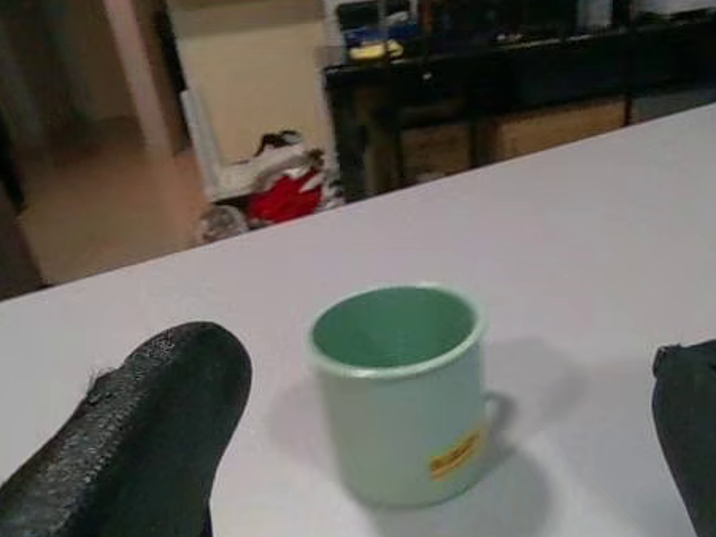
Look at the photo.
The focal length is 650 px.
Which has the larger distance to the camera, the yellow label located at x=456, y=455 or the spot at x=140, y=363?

The yellow label located at x=456, y=455

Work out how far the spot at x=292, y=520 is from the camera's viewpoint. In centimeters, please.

30.4 cm

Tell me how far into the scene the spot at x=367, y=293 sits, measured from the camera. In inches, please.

13.2 in

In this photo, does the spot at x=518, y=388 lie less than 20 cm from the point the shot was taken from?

No

